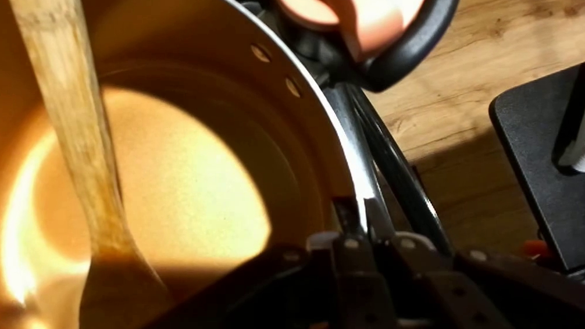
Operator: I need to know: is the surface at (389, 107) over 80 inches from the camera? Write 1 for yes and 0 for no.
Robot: 0
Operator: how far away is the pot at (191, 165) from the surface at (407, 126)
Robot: 43.3 inches.
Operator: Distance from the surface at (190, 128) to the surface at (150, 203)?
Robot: 1.6 inches.
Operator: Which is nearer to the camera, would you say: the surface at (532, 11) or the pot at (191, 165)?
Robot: The pot at (191, 165).
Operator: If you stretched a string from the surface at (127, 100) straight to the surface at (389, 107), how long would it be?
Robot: 43.4 inches.
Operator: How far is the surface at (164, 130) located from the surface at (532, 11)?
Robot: 55.5 inches.
